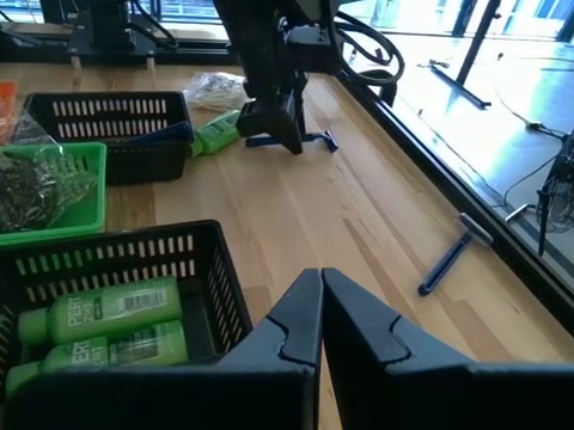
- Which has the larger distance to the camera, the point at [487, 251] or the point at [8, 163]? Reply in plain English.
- The point at [487, 251], I'd say.
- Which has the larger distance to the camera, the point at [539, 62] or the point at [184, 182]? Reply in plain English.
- The point at [539, 62], I'd say.
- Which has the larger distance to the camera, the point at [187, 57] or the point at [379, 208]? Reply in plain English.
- The point at [187, 57], I'd say.
